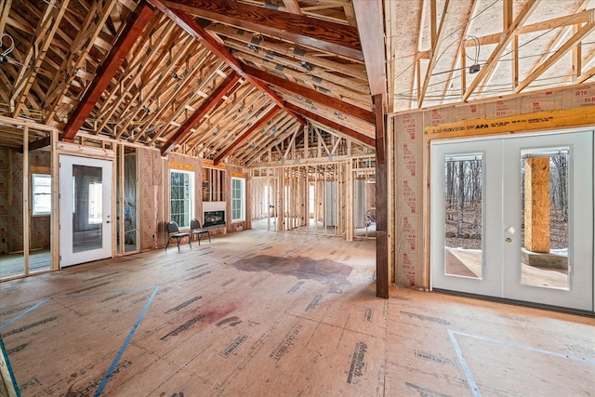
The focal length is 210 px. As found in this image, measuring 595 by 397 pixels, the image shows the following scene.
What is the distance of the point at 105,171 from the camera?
537 cm

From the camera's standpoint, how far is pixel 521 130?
9.66ft

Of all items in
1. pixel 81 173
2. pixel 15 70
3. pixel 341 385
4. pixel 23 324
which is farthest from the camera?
pixel 81 173

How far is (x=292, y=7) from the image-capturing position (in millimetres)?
2367

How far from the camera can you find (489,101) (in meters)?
3.07

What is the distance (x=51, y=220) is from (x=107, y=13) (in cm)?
419

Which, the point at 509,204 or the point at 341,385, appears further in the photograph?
the point at 509,204

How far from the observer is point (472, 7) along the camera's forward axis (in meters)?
2.05

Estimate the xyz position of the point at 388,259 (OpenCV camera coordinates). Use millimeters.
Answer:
(1409, 954, 3342)

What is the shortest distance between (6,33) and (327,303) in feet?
22.1

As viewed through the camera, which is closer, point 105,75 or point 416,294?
point 416,294

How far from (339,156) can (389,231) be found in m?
4.87

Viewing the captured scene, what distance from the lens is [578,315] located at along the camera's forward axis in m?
2.70

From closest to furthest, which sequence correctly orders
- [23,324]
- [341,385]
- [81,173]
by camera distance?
[341,385] → [23,324] → [81,173]

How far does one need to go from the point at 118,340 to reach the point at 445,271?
440 cm

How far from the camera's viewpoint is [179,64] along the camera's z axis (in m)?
4.75

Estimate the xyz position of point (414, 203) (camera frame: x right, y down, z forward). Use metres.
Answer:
(1.91, 0.08, 3.52)

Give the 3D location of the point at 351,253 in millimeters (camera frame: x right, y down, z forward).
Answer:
(1472, 1484, 5816)

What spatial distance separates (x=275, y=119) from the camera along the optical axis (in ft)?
26.4

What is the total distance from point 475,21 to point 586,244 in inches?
122

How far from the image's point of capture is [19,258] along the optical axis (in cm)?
540

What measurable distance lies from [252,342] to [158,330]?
114 centimetres

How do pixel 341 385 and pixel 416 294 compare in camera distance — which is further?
pixel 416 294
